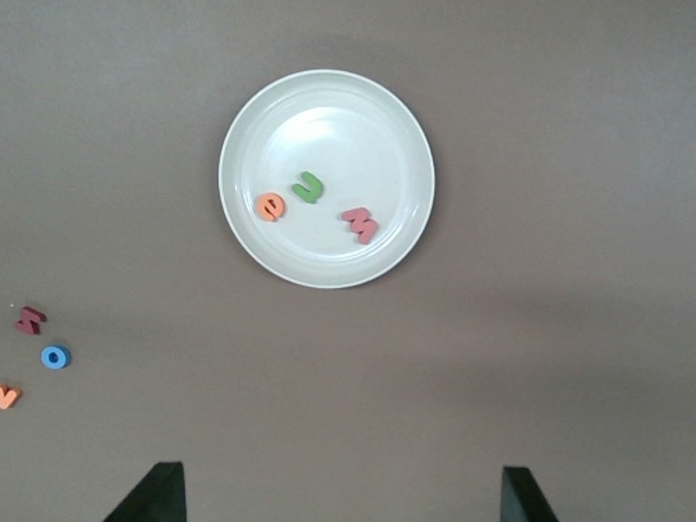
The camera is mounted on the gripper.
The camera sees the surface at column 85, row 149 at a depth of 53.3 cm.
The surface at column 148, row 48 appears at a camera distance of 51.3 cm.
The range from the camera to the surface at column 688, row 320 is 52.7 cm.
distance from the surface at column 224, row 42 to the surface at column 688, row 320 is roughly 53.1 cm
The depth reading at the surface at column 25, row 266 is 55.9 cm.
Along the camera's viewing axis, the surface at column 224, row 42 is 50.7 cm out.
